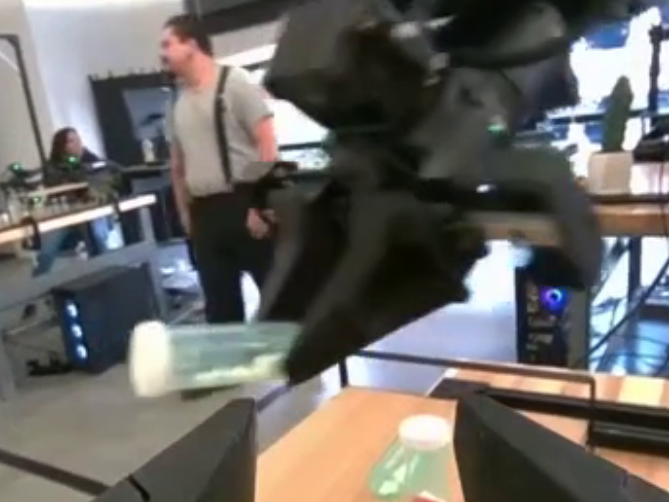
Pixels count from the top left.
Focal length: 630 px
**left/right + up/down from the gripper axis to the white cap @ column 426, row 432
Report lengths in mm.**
59 mm right; 118 mm down

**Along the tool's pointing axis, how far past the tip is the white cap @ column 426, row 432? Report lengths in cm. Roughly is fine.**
20 cm

